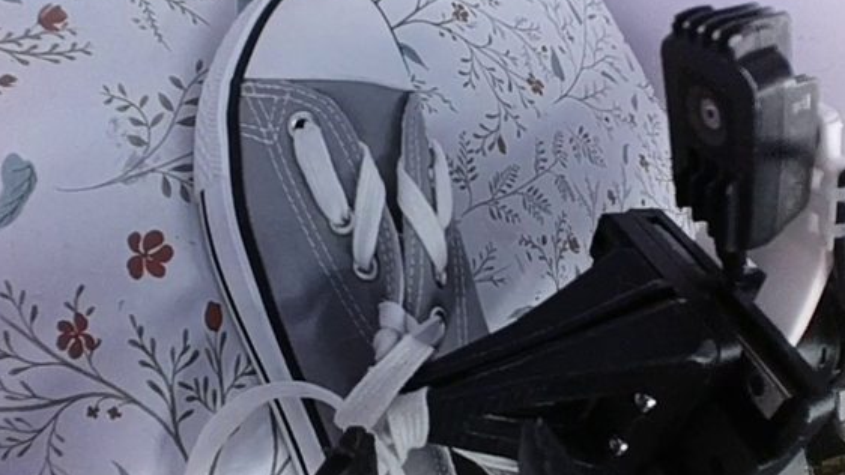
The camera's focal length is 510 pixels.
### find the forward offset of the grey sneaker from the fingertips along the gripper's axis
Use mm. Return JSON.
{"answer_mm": 79}

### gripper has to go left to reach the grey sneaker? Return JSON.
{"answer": true}

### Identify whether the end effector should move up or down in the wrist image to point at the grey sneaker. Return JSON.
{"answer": "up"}

